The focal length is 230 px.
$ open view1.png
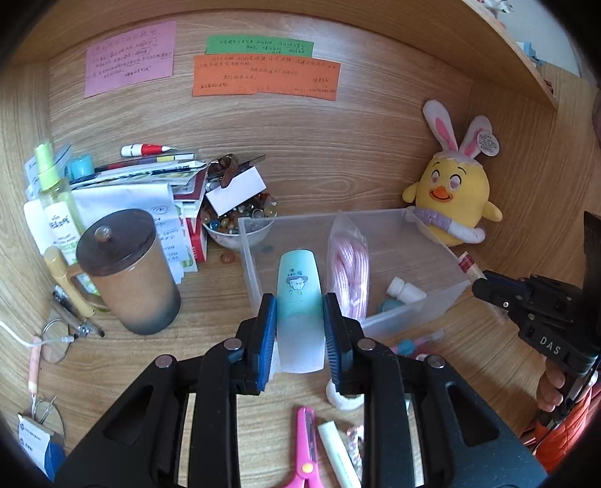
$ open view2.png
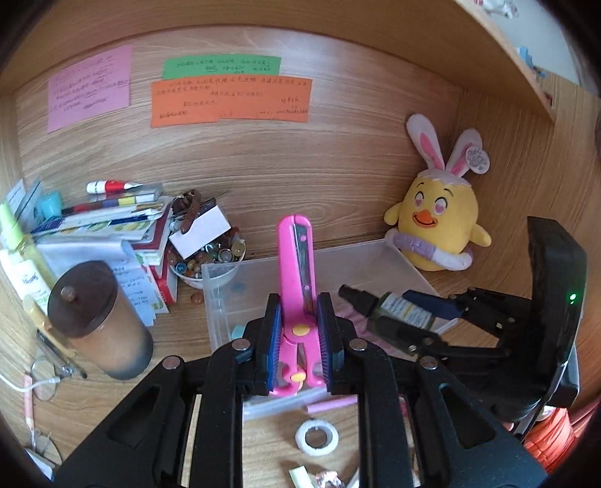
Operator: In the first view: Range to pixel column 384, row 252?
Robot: 36.4cm
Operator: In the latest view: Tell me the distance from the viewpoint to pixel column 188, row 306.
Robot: 27.9cm
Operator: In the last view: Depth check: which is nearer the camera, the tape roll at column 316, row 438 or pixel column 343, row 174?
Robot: The tape roll at column 316, row 438
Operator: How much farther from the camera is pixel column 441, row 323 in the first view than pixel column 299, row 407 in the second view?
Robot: 6.3cm
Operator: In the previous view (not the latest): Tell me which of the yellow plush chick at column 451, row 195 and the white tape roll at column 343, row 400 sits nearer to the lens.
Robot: The white tape roll
